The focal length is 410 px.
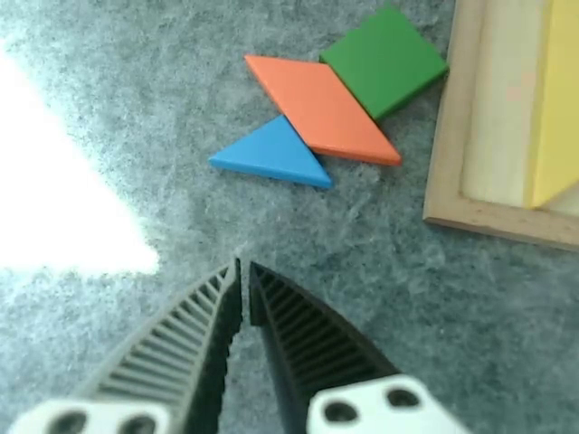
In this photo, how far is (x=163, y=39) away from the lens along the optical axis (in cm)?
16.0

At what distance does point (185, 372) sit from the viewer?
3.24 inches

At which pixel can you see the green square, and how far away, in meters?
(384, 59), 0.144 meters

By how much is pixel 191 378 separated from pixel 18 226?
10.1 cm

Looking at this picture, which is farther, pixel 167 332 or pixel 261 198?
pixel 261 198

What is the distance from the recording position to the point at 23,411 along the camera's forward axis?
0.132m

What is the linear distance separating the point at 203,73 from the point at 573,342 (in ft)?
0.515

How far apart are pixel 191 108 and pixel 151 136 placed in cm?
1.8

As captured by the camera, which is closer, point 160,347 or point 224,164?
point 160,347

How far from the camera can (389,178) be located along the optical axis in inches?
5.66

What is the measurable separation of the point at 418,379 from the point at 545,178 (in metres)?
0.076

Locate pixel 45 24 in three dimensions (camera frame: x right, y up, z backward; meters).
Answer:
(-0.094, 0.075, -0.165)

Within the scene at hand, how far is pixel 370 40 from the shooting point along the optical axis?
146 mm

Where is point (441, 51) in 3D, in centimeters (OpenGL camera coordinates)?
(6.0, 6.0, -15.4)

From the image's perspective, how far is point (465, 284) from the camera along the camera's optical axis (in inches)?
5.33

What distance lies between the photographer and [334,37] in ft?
0.517

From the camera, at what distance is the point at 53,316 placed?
0.137 meters
